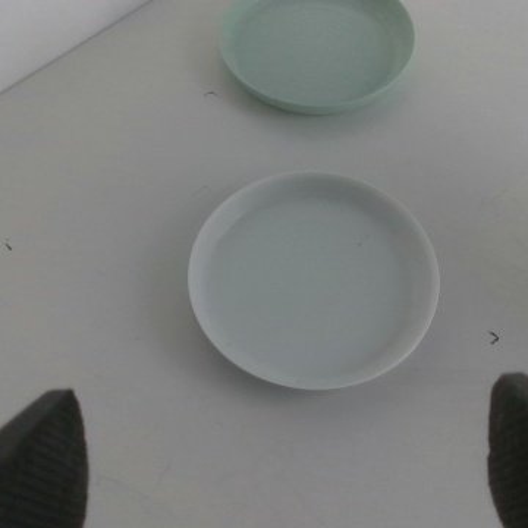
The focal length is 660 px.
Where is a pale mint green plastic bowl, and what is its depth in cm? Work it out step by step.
Location: (317, 53)
Edges: (223, 57), (409, 57)
Size in the image = 409 - 223 = 186 px
True size: about 18.5 cm
Depth = focal length * true size / size in the image = 660 * 18.5 / 186 = 65.6 cm
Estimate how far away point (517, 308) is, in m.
0.507
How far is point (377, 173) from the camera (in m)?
0.593
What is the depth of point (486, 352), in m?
0.489
